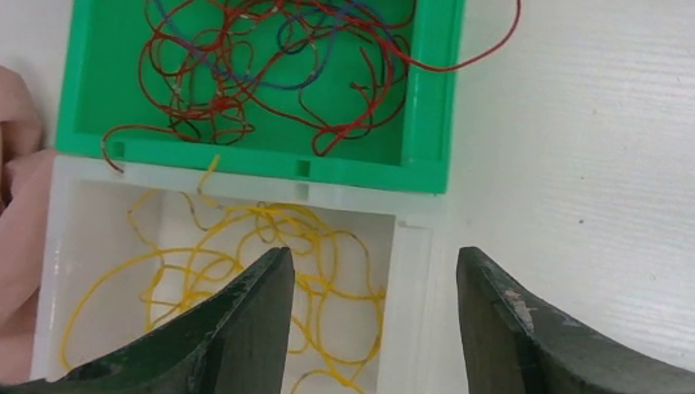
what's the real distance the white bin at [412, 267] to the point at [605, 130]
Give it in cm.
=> approx 12.1 cm
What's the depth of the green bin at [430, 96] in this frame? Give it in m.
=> 0.264 m.
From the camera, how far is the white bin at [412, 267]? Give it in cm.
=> 26.7 cm, roughly.
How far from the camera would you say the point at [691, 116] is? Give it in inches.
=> Estimated at 10.6 in.
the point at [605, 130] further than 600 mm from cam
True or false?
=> False.
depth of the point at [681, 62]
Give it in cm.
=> It's about 27.1 cm away.
